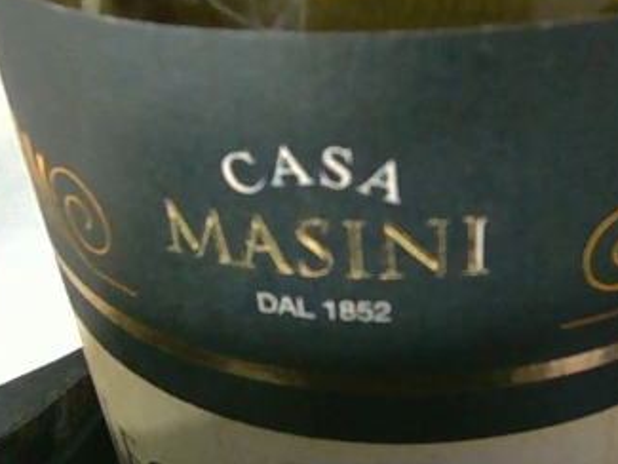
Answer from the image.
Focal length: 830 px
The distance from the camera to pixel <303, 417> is 6.1 cm.
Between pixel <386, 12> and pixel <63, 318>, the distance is 32.3 cm.
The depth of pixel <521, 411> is 5.9 cm.
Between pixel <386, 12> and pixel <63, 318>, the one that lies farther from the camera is pixel <63, 318>.
